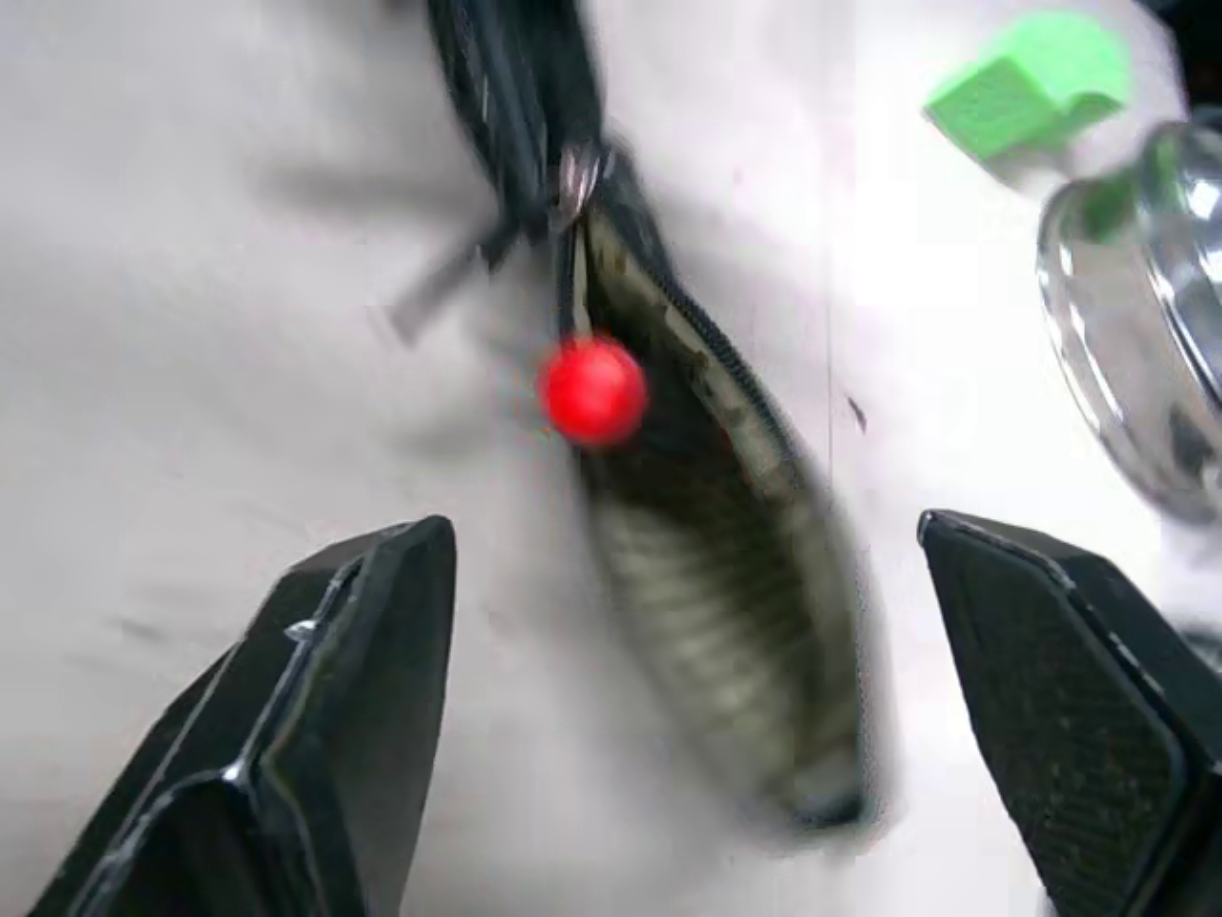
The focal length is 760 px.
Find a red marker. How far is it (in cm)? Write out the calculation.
Location: (592, 386)
Opposite edges: (543, 401), (645, 381)
Apparent size = sqrt((645 - 543)^2 + (401 - 381)^2) = 104 px
Real size: about 2.2 cm
Distance = focal length * real size / apparent size = 760 * 2.2 / 104 = 16.1 cm
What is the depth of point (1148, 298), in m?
0.35
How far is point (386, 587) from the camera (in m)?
0.07
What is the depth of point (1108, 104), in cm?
37.4
